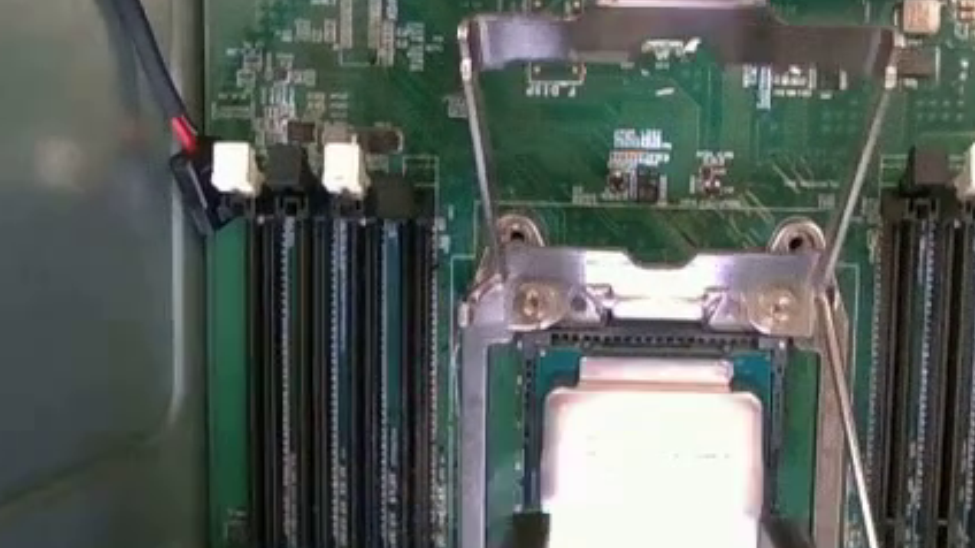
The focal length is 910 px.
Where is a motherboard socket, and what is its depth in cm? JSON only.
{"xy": [642, 293], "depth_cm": 17.4}
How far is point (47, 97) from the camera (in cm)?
13.8
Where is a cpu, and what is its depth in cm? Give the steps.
Pixel: (651, 470)
Edges: (541, 497), (762, 497)
Span in the image = 762 − 541 = 221 px
Real span ≈ 4.3 cm
Distance from the camera = focal length × real span ÷ span in the image = 910 × 4.3 ÷ 221 = 17.7 cm
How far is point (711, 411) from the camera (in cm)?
17.6
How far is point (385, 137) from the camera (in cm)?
18.1
